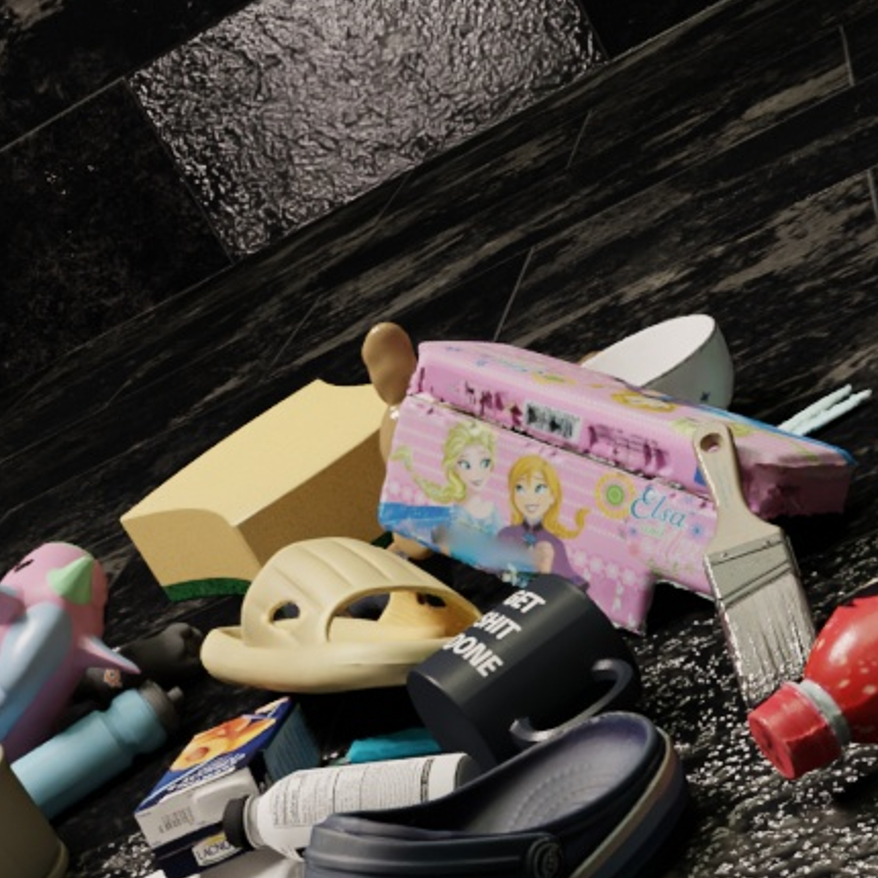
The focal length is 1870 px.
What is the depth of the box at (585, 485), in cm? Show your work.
Edges: (410, 368), (844, 504)
Real size ≈ 23.1 cm
Size in the image = sqrt((844 - 410)^2 + (504 - 368)^2) = 455 px
Distance = focal length * real size / size in the image = 1870 * 23.1 / 455 = 94.9 cm
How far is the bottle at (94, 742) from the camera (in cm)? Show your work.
Edges: (28, 794), (177, 695)
Real size ≈ 10.7 cm
Size in the image = sqrt((177 - 28)^2 + (794 - 695)^2) = 179 px
Distance = focal length * real size / size in the image = 1870 * 10.7 / 179 = 111.8 cm
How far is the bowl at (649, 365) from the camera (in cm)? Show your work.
Edges: (580, 361), (734, 382)
Real size ≈ 9.1 cm
Size in the image = sqrt((734 - 580)^2 + (382 - 361)^2) = 155 px
Distance = focal length * real size / size in the image = 1870 * 9.1 / 155 = 109.8 cm
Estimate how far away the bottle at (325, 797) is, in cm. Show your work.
Edges: (251, 847), (463, 753)
Real size ≈ 10.1 cm
Size in the image = sqrt((463 - 251)^2 + (847 - 753)^2) = 232 px
Distance = focal length * real size / size in the image = 1870 * 10.1 / 232 = 81.4 cm
